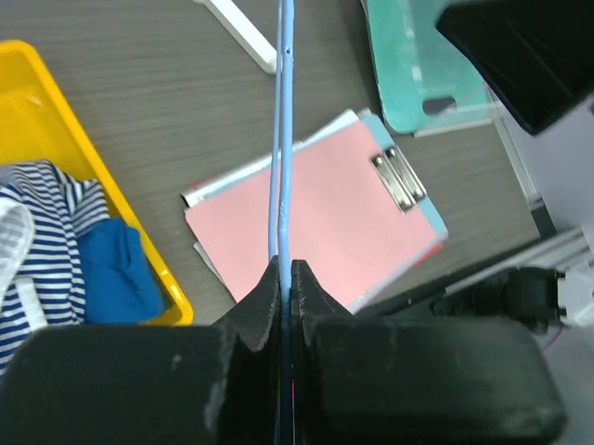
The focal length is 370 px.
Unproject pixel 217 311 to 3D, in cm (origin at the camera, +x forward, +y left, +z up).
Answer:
(46.3, 10.2, -11.0)

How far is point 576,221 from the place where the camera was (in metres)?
0.723

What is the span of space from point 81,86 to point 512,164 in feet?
2.467

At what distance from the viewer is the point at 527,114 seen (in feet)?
0.575

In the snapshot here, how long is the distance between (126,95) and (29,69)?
4.22 inches

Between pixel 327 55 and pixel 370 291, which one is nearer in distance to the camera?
pixel 370 291

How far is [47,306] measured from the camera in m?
0.330

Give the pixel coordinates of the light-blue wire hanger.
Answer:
(281, 139)

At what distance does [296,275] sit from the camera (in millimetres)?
128

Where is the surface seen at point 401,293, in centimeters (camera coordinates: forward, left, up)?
(56.2, -16.0, -10.7)

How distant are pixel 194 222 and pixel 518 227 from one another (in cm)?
58.3

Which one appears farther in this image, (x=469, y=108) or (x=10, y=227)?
(x=469, y=108)

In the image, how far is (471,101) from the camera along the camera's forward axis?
2.237ft

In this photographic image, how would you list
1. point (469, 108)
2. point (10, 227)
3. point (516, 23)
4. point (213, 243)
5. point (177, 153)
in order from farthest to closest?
point (469, 108), point (177, 153), point (213, 243), point (10, 227), point (516, 23)

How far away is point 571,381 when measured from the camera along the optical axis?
0.622 m

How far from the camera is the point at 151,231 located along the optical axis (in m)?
0.459

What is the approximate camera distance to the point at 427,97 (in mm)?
635

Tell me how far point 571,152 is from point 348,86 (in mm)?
454
